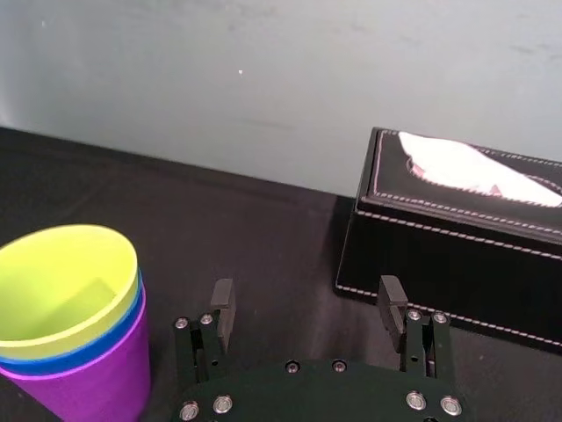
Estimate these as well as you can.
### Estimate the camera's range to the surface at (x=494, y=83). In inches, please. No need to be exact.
20

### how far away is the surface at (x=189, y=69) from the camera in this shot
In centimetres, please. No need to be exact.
62

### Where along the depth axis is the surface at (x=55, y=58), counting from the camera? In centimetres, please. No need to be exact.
68

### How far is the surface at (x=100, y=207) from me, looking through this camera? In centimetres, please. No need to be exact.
34

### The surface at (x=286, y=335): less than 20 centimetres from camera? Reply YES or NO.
NO.

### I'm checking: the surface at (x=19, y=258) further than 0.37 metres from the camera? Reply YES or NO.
NO.

